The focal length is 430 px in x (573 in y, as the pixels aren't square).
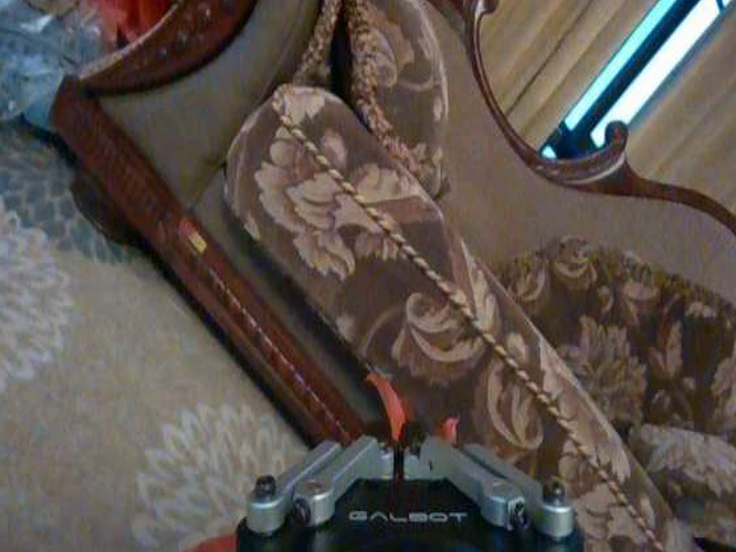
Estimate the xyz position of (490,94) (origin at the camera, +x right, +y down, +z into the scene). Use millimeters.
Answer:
(438, -486, 1538)

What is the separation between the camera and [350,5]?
0.745m

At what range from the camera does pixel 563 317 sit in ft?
4.121

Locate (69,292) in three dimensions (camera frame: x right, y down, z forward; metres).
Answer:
(-0.496, 0.021, 0.714)

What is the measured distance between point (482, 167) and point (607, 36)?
94.1cm

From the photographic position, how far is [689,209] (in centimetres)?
153.6

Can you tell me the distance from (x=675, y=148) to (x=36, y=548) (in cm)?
242.7

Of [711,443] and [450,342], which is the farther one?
[711,443]

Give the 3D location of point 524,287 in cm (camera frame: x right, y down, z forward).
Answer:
(46.9, 2.6, 127.9)

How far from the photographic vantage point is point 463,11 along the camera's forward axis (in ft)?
4.938

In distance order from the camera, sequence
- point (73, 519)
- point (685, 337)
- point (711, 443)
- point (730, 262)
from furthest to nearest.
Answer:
point (730, 262)
point (685, 337)
point (711, 443)
point (73, 519)

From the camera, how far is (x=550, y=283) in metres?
1.273

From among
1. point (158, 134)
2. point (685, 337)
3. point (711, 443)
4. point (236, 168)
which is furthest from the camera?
point (685, 337)

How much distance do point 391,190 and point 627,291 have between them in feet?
3.196

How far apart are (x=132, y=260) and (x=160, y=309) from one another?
9.9 centimetres

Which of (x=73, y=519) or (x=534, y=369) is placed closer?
(x=73, y=519)

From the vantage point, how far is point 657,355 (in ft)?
4.258

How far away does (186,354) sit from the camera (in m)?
0.827

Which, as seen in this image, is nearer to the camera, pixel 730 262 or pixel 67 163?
pixel 67 163

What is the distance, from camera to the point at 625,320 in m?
1.280

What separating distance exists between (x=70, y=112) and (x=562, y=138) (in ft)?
6.346

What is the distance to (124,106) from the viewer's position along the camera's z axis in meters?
0.762

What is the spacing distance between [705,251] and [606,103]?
737mm
